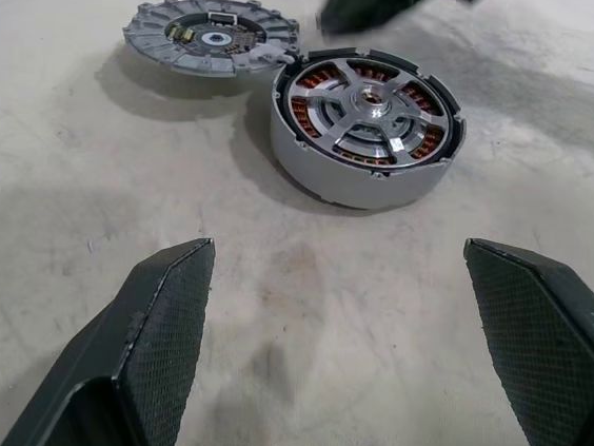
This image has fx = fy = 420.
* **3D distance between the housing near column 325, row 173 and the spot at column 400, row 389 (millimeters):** 71
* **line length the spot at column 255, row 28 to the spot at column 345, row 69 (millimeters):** 48
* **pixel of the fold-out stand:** No fold-out stand in this image.
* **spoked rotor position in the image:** column 368, row 120
